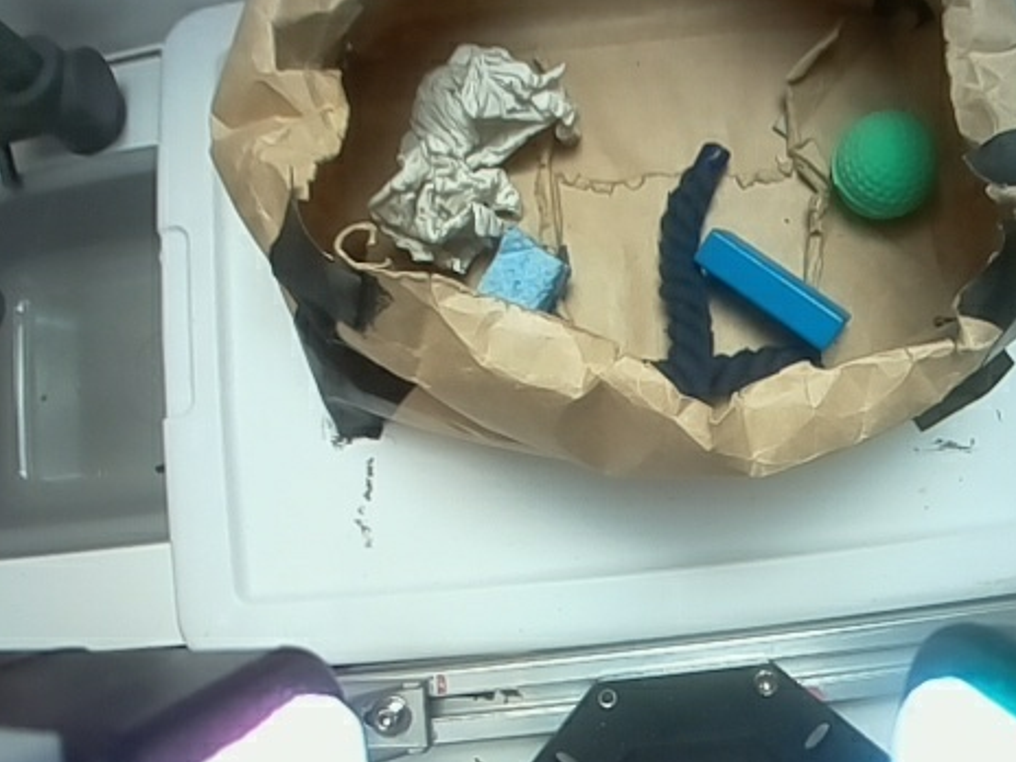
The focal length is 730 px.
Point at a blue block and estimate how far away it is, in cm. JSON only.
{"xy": [725, 257], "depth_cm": 27.8}
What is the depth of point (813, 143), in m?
0.305
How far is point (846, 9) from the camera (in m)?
0.306
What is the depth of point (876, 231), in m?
0.302
